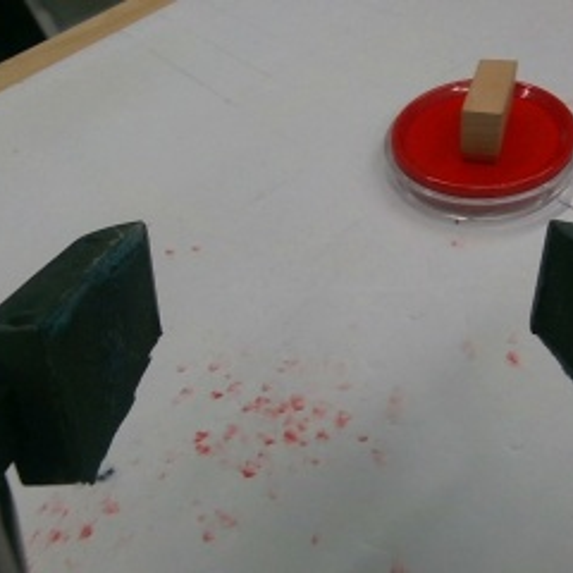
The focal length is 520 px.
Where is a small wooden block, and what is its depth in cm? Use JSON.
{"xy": [490, 91], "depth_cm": 19.6}
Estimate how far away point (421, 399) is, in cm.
16.5
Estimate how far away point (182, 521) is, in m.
0.154
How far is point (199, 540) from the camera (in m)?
0.150
